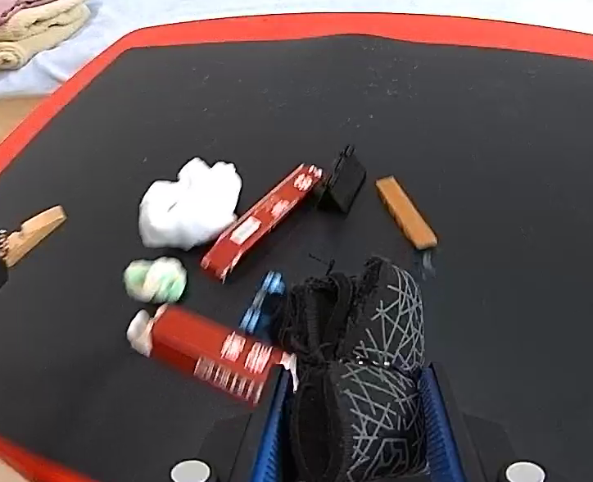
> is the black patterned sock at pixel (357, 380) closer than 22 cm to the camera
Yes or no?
Yes.
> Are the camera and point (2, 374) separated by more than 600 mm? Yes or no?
No.
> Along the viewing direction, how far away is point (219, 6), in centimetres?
80.5 cm.
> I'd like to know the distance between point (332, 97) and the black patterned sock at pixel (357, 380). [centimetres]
33.2 cm.
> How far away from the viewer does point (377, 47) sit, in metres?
0.456 m.
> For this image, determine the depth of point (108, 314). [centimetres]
27.4 cm.
